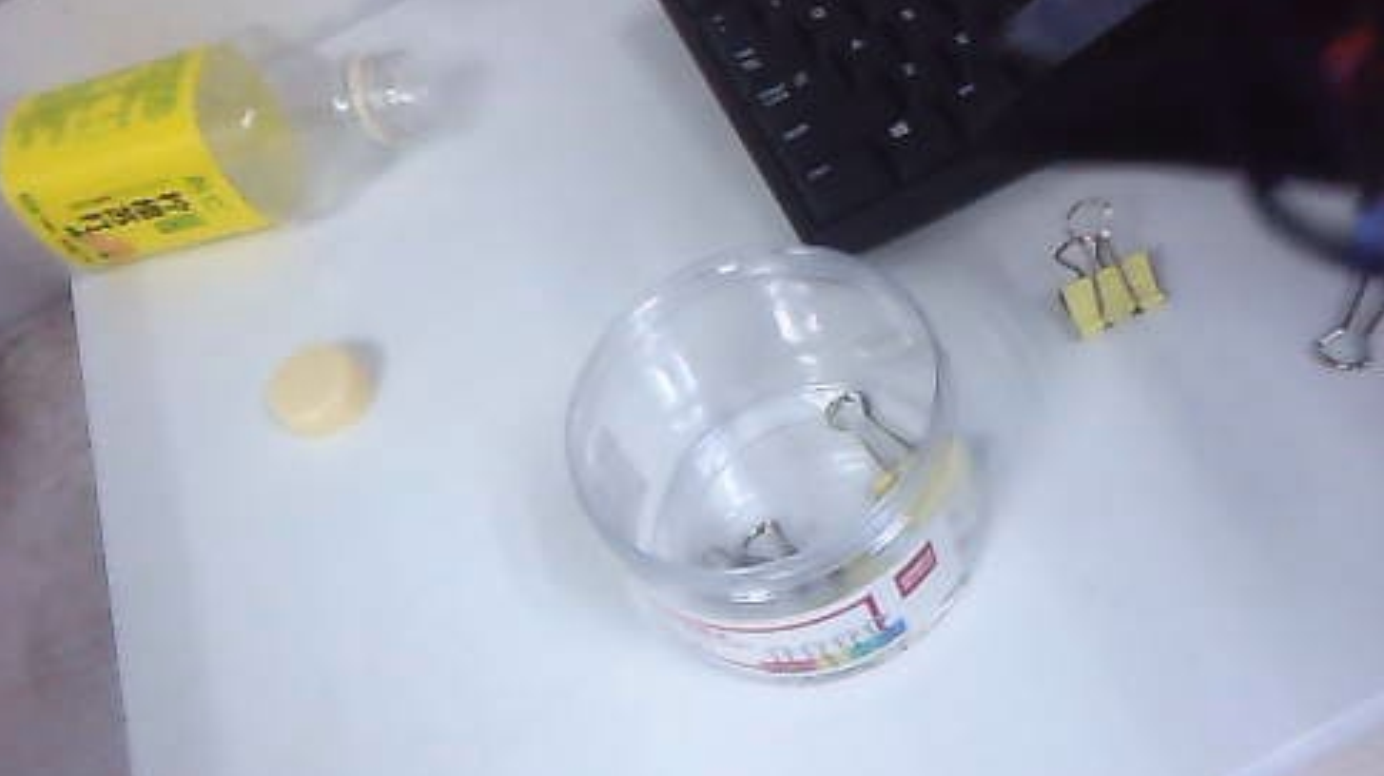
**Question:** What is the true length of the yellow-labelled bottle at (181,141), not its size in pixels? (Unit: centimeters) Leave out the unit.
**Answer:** 17.6

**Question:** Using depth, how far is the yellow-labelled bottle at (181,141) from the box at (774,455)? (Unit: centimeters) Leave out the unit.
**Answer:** 25.0

